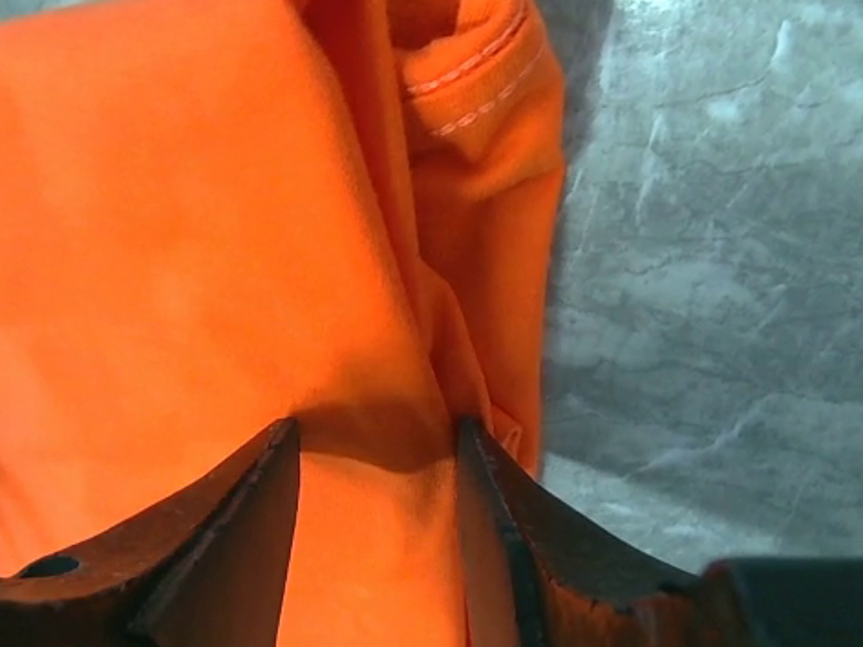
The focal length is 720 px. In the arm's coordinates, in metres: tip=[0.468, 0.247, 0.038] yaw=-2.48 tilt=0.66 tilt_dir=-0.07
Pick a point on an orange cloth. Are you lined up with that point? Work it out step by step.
Orange cloth: pixel (119, 233)
Spot straight below the gripper: (374, 436)
Offset right in the image ≈ -0.044 m
Offset up in the image ≈ 0.042 m
Image right, in the arm's axes = (cos(yaw), sin(yaw)) = (cos(-2.48), sin(-2.48)) = (-0.789, -0.614)
Image up, in the arm's axes = (-sin(yaw), cos(yaw)) = (0.614, -0.789)
Move = offset right × image right + offset up × image up = -0.044 × (-0.789, -0.614) + 0.042 × (0.614, -0.789) = (0.061, -0.006) m
Goal = tip + move = (0.468, 0.247) + (0.061, -0.006) = (0.529, 0.241) m
Length of the move = √(0.061² + (-0.006)²) = 0.061 m
Lined up (within 0.02 m)? 0.061 ≥ 0.02, so no
